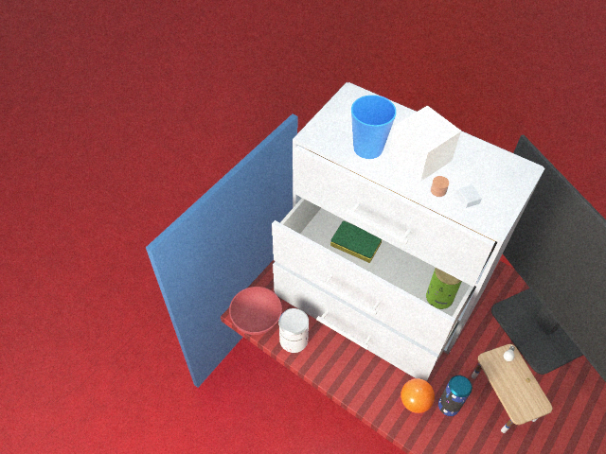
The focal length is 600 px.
The distance from the camera to the sponge at (355,241) comes out to 1.51 m.
From the lens, point (166,138) is about 3.14 m away.
The camera sees the can at (442,289) at a depth of 1.36 m.
Out of point (478,370) and point (59,257), closest to the camera is point (478,370).
Of point (333,150) and point (315,13), the lower depth value goes to point (333,150).
Point (551,357) has a depth from the camera of 1.54 m.
The picture puts point (467,360) at a depth of 1.54 m.
